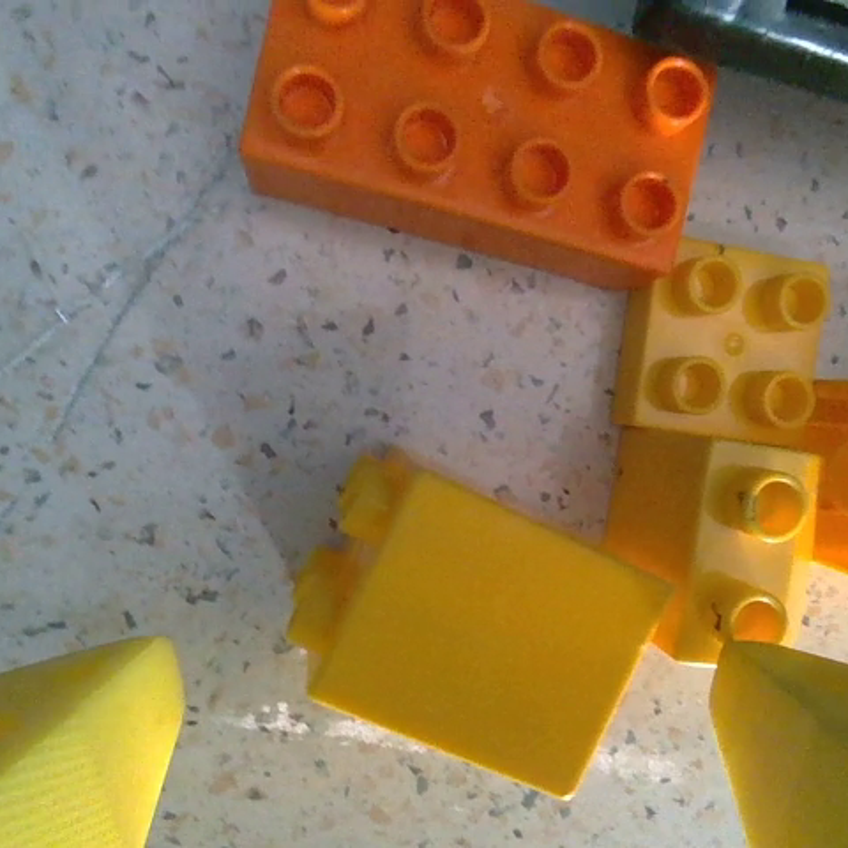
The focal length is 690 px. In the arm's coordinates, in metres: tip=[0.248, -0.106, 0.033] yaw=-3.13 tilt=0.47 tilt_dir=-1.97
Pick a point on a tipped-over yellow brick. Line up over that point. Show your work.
Tipped-over yellow brick: pixel (481, 645)
Spot straight below the gripper: (443, 675)
Gap right in the picture ≈ 0.004 m
Gap up in the picture ≈ 0.006 m
Picture right, in the arm's axes = (cos(yaw), sin(yaw)) = (cos(-3.13), sin(-3.13)) = (-1.000, -0.012)
Picture up, in the arm's axes = (-sin(yaw), cos(yaw)) = (0.012, -1.000)
Move = gap right · picture right + gap up · picture up = 0.004 · (-1.000, -0.012) + 0.006 · (0.012, -1.000) = (-0.004, -0.006) m
Target = tip + move = (0.248, -0.106) + (-0.004, -0.006) = (0.244, -0.112) m
Length of the move = √((-0.004)² + (-0.006)²) = 0.007 m
Lined up before the move (within 0.02 m)? 0.007 < 0.02, so yes
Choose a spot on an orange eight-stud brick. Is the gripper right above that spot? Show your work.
Orange eight-stud brick: pixel (481, 133)
Spot straight below the gripper: (443, 675)
Gap right in the picture ≈ 0.006 m
Gap up in the picture ≈ 0.073 m
Picture right, in the arm's axes = (cos(yaw), sin(yaw)) = (cos(-3.13), sin(-3.13)) = (-1.000, -0.012)
Picture up, in the arm's axes = (-sin(yaw), cos(yaw)) = (0.012, -1.000)
Move = gap right · picture right + gap up · picture up = 0.006 · (-1.000, -0.012) + 0.073 · (0.012, -1.000) = (-0.005, -0.073) m
Target = tip + move = (0.248, -0.106) + (-0.005, -0.073) = (0.243, -0.179) m
Length of the move = √((-0.005)² + (-0.073)²) = 0.073 m
Lined up (within 0.02 m)? 0.073 ≥ 0.02, so no
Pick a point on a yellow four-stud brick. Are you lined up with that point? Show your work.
Yellow four-stud brick: pixel (726, 347)
Spot straight below the gripper: (443, 675)
Gap right in the picture ≈ 0.050 m
Gap up in the picture ≈ 0.045 m
Picture right, in the arm's axes = (cos(yaw), sin(yaw)) = (cos(-3.13), sin(-3.13)) = (-1.000, -0.012)
Picture up, in the arm's axes = (-sin(yaw), cos(yaw)) = (0.012, -1.000)
Move = gap right · picture right + gap up · picture up = 0.050 · (-1.000, -0.012) + 0.045 · (0.012, -1.000) = (-0.049, -0.046) m
Target = tip + move = (0.248, -0.106) + (-0.049, -0.046) = (0.199, -0.152) m
Length of the move = √((-0.049)² + (-0.046)²) = 0.067 m
Lined up (within 0.02 m)? 0.067 ≥ 0.02, so no
